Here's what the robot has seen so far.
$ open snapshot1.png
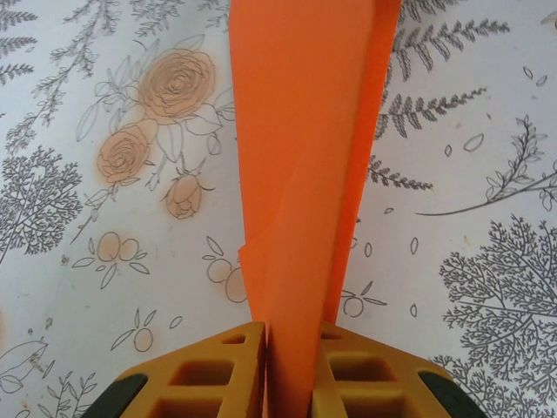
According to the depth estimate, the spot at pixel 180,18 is 7 inches from the camera.
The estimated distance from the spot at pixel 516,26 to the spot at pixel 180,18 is 6 inches.
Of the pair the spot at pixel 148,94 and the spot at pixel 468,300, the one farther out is the spot at pixel 148,94.
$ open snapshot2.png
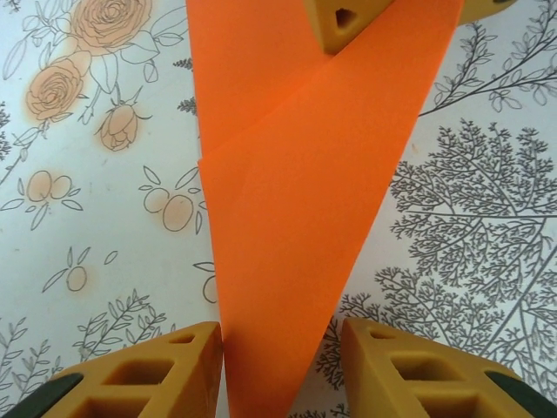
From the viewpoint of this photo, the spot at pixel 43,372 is 4 inches away.
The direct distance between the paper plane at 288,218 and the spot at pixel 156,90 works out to 3 inches.
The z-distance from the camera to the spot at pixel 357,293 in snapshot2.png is 4 inches.
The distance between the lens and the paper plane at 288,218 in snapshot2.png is 4 inches.
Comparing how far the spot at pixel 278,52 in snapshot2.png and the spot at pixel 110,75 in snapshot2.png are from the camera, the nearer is the spot at pixel 278,52 in snapshot2.png.
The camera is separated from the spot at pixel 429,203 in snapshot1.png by 5 inches.
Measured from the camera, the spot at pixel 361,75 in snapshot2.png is 3 inches away.
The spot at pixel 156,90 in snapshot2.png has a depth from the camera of 5 inches.
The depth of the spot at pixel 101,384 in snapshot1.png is 5 inches.
